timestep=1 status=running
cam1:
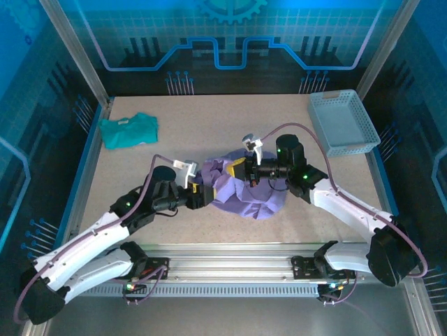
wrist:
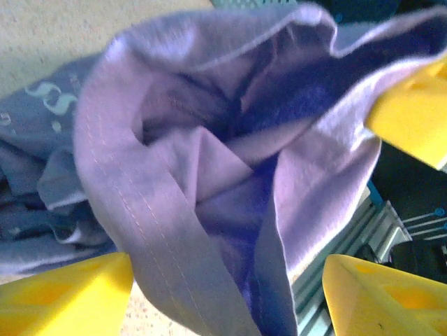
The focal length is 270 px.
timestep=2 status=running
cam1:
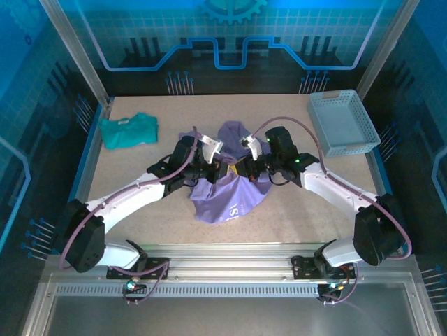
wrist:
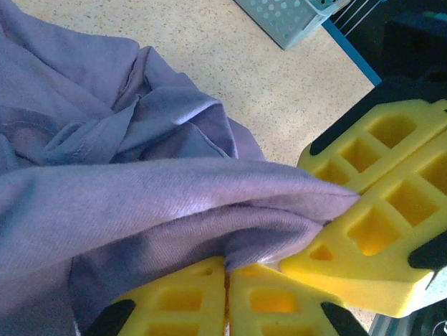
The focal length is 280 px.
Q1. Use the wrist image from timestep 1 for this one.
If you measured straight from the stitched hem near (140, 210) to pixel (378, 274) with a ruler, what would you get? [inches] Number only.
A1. 2.9

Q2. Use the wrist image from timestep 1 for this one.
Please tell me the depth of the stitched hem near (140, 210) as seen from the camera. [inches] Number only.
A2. 3.6

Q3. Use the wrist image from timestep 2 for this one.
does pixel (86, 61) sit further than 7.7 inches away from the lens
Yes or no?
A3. yes

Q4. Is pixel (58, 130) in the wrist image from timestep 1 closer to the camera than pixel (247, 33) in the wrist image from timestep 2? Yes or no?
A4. yes

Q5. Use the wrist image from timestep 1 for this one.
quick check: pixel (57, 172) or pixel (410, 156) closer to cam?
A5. pixel (57, 172)

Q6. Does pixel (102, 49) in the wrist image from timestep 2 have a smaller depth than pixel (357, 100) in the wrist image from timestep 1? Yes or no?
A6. no

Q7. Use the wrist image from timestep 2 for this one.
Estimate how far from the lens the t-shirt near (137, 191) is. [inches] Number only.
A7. 2.5

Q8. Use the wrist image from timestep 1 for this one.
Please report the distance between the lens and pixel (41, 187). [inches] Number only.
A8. 6.4

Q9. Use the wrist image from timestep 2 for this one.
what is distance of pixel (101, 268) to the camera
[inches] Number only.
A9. 3.6

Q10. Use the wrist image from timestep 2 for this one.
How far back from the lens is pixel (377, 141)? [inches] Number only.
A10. 3.3

